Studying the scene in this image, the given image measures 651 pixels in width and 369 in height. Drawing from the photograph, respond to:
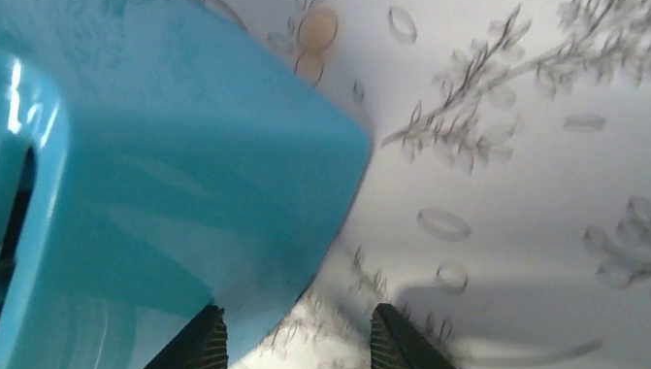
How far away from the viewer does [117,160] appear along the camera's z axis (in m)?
0.061

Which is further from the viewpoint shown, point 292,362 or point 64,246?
point 292,362

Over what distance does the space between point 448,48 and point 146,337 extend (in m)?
0.089

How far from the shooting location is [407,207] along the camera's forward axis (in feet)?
0.313

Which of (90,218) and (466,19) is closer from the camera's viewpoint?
(90,218)

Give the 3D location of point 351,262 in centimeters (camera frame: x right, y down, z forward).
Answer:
(0.6, 1.9, 10.4)

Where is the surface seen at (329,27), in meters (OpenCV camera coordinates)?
(0.001, -0.040, 0.107)

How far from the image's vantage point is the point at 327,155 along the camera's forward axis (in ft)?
0.298

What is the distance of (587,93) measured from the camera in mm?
76

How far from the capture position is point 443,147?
90mm

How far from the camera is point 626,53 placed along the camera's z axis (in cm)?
7.3

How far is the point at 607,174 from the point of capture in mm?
74

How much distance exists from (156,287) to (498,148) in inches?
2.87

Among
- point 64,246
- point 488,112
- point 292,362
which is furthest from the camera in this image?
point 292,362

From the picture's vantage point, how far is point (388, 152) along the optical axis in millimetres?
98

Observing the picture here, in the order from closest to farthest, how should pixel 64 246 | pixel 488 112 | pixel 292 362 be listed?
pixel 64 246, pixel 488 112, pixel 292 362

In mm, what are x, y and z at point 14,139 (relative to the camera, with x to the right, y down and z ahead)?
(-48, -7, 61)

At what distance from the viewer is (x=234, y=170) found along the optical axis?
0.253 ft

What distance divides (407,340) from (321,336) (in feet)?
0.131

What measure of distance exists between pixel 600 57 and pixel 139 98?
0.078 m

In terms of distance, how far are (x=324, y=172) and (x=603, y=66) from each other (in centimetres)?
5.4
